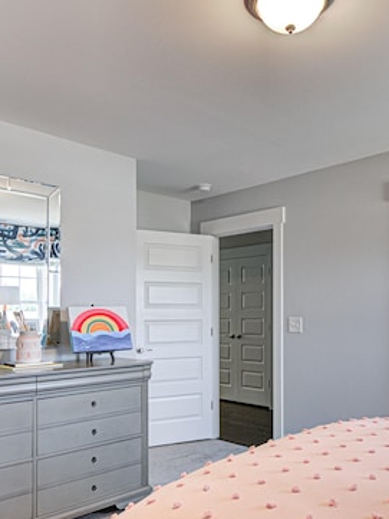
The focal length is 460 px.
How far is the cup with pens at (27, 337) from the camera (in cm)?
266.4
